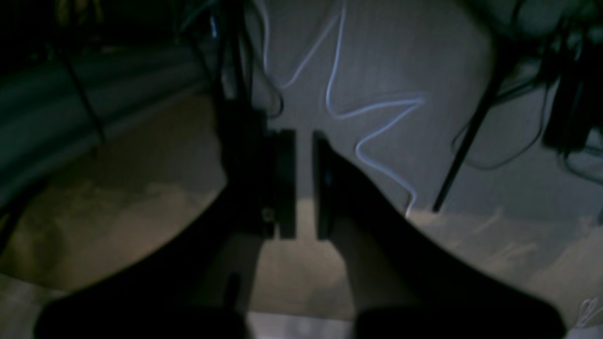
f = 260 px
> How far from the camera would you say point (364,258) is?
7 centimetres.
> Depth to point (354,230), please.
8 centimetres.
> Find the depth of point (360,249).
7 centimetres.
